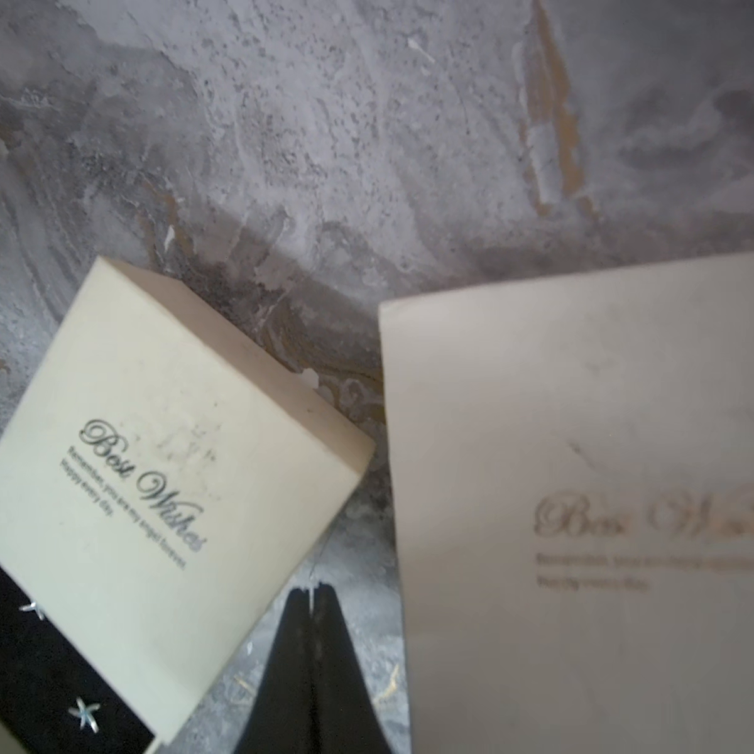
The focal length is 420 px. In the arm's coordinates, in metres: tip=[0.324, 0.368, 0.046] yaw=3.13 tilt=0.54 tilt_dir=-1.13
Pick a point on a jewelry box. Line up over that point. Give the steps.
Jewelry box: at (160, 470)
Going straight down, the gripper lands at: (343, 558)
Error right in the image ≈ -0.035 m
Error up in the image ≈ 0.029 m
Image right, in the arm's axes = (cos(yaw), sin(yaw)) = (cos(3.13), sin(3.13)) = (-1.000, 0.012)
Image up, in the arm's axes = (-sin(yaw), cos(yaw)) = (-0.012, -1.000)
Move = error right * image right + error up * image up = -0.035 * (-1.000, 0.012) + 0.029 * (-0.012, -1.000) = (0.035, -0.029) m
New position = tip + move = (0.324, 0.368) + (0.035, -0.029) = (0.359, 0.339) m
Length of the move = sqrt(0.035^2 + (-0.029)^2) = 0.045 m
Lined up before moving (within 0.02 m)? 0.045 >= 0.02, so no
